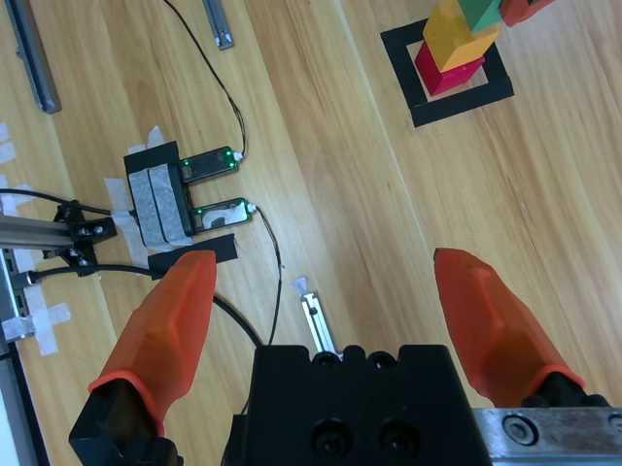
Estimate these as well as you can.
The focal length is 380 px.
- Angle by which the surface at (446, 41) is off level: 86 degrees
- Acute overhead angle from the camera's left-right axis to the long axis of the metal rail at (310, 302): 69 degrees
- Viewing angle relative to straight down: 4 degrees
